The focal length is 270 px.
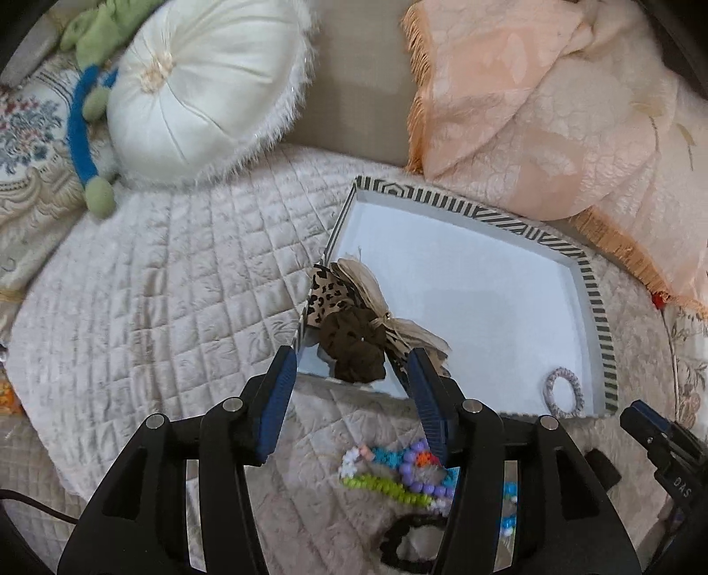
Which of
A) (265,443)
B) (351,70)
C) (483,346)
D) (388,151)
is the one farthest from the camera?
(388,151)

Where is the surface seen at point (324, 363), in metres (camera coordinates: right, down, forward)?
(-0.020, 0.057, 0.206)

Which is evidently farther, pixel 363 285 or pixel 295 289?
pixel 295 289

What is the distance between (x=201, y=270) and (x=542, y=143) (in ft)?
1.503

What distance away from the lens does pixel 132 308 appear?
216 mm

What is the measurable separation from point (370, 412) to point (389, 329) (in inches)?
2.60

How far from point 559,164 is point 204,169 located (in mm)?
487

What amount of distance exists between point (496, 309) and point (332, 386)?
179 mm

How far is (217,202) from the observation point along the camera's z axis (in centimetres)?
31.0

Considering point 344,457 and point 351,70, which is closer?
point 344,457

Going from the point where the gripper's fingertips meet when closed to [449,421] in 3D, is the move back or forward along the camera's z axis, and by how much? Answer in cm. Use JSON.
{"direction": "back", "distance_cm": 5.9}

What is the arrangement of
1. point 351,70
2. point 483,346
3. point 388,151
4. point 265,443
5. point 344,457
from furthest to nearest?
point 388,151, point 351,70, point 483,346, point 344,457, point 265,443

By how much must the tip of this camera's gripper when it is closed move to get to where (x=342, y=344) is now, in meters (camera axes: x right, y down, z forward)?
(-0.005, 0.002, 0.050)

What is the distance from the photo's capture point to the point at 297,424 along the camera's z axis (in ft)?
0.601

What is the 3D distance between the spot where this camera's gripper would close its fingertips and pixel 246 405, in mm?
63

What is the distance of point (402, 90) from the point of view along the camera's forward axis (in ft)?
1.044

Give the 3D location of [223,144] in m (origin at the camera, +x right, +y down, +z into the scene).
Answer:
(-0.159, -0.184, 0.283)

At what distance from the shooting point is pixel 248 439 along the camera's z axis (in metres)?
0.065

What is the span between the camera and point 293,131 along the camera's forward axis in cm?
41.7

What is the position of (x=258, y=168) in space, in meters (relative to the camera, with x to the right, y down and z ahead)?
(-0.135, -0.178, 0.358)

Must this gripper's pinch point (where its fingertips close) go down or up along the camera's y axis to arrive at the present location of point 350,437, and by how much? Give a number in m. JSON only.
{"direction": "down", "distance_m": 0.073}

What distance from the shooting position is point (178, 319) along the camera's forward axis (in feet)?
0.719

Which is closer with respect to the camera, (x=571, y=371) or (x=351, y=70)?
(x=571, y=371)

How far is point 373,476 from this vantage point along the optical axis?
16.1 centimetres

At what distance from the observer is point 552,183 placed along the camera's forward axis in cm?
29.0

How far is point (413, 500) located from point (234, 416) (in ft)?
0.515
